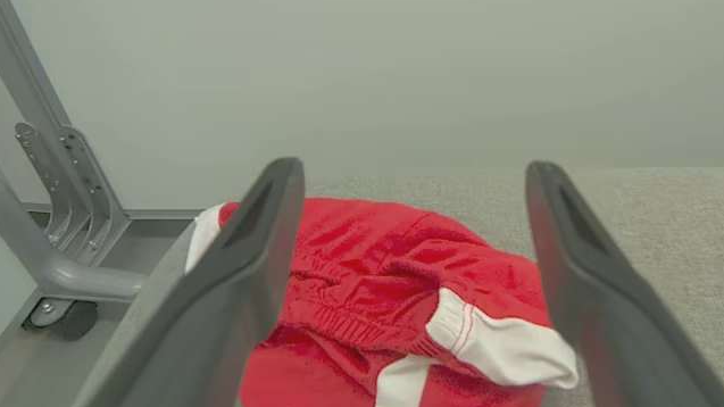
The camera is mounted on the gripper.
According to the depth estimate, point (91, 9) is sixty-seven centimetres from the camera.
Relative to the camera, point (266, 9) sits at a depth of sixty-three centimetres.
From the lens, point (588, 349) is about eight centimetres away.
